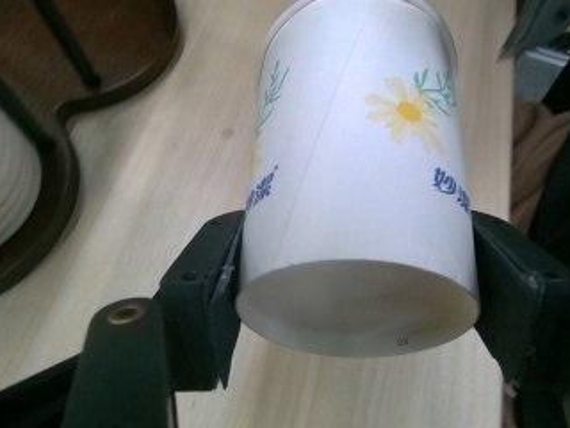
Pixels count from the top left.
- Ranking the surface at column 9, row 107 and the surface at column 282, row 82 by distance from the camera, which comes out farther?
- the surface at column 9, row 107
- Please tell me the depth of the surface at column 430, row 29 as seen from the camera. I need it in centimeters. Round it.
- 9 cm
- i need the depth for the surface at column 403, row 302
I need it in centimeters. Round it.
- 7 cm
- Depth estimate for the surface at column 396, row 405, please. I need it in centimeters. Round it.
- 15 cm
- What distance separates the surface at column 403, row 302 from the surface at column 430, row 29? I need it in centimeters. Round it.
- 7 cm
- How far away from the viewer does the surface at column 423, row 156 sit? I need it in centimeters. Round it.
- 7 cm
- Camera distance of the surface at column 403, row 229? I need it in centimeters. Round it.
- 6 cm
